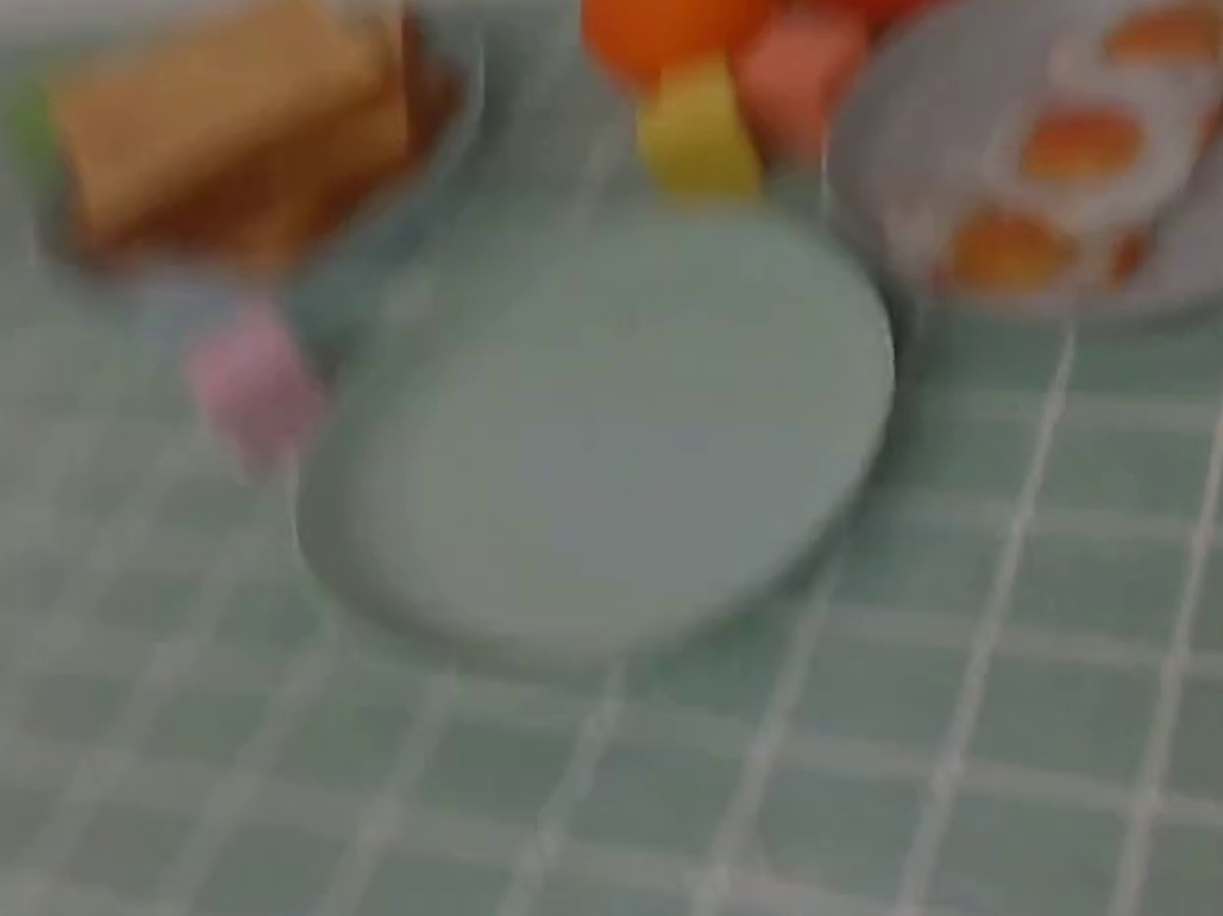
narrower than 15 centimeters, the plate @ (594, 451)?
no
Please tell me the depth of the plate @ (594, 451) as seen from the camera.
21.3 inches
